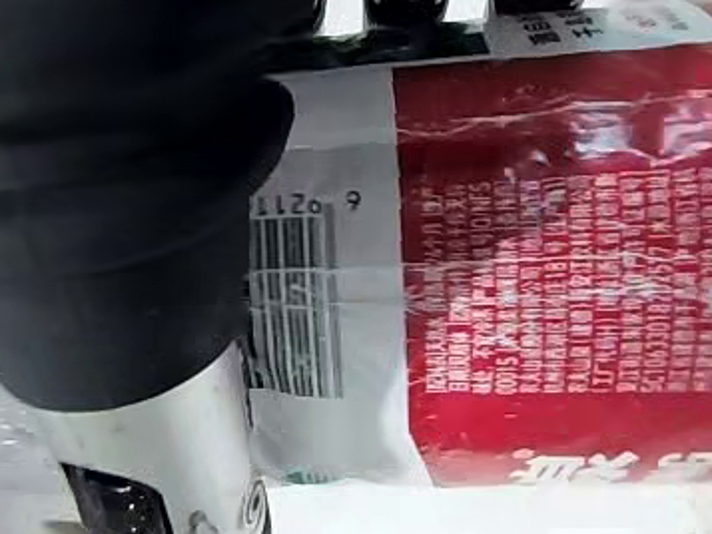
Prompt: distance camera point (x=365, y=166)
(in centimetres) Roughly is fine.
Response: 7 centimetres

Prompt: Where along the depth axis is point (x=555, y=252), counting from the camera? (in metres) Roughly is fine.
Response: 0.07 metres

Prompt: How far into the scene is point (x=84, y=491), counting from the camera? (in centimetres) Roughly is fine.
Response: 7 centimetres

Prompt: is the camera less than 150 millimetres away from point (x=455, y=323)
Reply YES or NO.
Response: YES

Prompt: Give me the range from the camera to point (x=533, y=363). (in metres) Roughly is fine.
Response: 0.08 metres

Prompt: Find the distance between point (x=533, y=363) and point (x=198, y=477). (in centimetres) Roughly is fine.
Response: 4 centimetres

